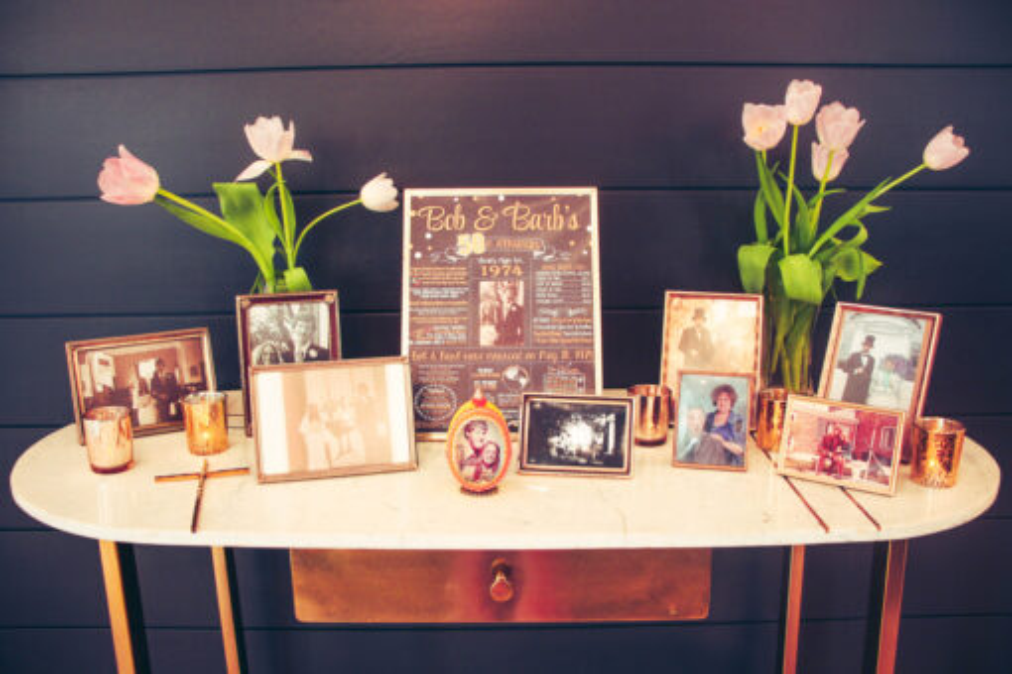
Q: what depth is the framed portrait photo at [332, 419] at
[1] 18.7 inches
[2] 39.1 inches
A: [2] 39.1 inches
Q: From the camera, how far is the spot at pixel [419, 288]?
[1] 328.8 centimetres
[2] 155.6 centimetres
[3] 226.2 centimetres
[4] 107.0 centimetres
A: [4] 107.0 centimetres
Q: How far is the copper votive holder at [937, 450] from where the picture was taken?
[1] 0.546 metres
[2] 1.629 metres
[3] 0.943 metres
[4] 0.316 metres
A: [3] 0.943 metres
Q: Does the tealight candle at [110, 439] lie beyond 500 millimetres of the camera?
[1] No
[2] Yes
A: [2] Yes
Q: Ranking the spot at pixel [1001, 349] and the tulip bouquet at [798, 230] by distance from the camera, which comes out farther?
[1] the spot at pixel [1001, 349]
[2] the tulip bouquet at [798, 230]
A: [1] the spot at pixel [1001, 349]
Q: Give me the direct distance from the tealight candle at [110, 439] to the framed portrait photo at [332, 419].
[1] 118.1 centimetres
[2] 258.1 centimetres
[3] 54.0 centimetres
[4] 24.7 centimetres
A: [4] 24.7 centimetres
